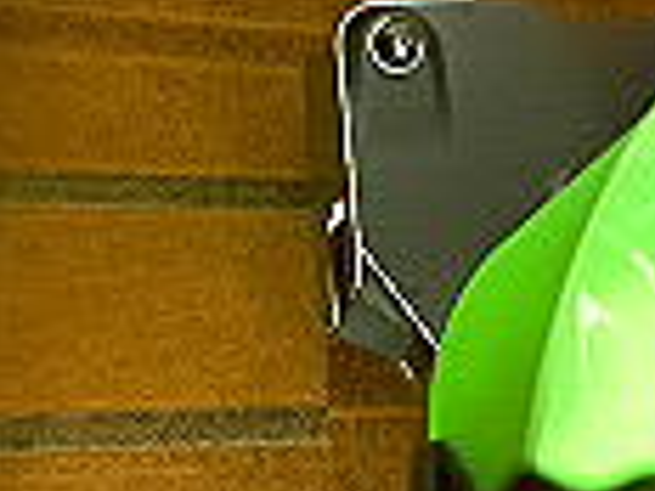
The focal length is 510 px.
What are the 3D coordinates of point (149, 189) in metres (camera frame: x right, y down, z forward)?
(-0.247, -0.079, 0.733)

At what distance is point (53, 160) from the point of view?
0.726m

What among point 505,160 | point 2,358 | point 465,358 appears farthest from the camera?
point 2,358

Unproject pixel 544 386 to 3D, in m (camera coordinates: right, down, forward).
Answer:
(0.042, 0.027, 0.097)

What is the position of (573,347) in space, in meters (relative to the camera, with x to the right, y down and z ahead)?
(0.084, 0.035, 0.170)

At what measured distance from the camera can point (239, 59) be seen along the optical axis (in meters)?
0.759

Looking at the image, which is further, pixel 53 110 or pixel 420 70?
pixel 53 110

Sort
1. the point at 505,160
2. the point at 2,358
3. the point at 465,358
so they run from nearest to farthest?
the point at 465,358, the point at 505,160, the point at 2,358

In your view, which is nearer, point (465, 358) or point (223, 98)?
point (465, 358)

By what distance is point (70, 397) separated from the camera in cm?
70.2

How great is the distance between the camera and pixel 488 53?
0.500 meters

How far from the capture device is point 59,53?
739mm

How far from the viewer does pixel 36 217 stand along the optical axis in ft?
2.356

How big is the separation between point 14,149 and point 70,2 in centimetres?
22.3

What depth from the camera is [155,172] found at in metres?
0.736

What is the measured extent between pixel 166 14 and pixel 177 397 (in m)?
0.545

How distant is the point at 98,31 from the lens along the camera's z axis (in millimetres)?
746

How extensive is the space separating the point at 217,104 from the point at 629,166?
0.695 m

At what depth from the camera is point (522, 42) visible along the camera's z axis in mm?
510

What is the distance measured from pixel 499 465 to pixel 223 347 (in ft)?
2.143

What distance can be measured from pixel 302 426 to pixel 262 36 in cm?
56.8

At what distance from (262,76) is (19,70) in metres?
0.328

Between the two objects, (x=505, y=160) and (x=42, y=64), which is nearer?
(x=505, y=160)
